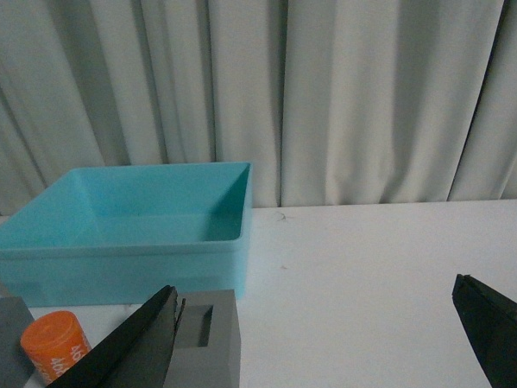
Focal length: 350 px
If I put my fingers on the right side of the orange cylinder located at (53, 341), from the camera's view, are they between the orange cylinder located at (53, 341) and the gray cube located at (201, 384)? yes
After a horizontal mirror of the image, is the orange cylinder located at (53, 341) found to the right or left of the gray cube located at (201, 384)? right
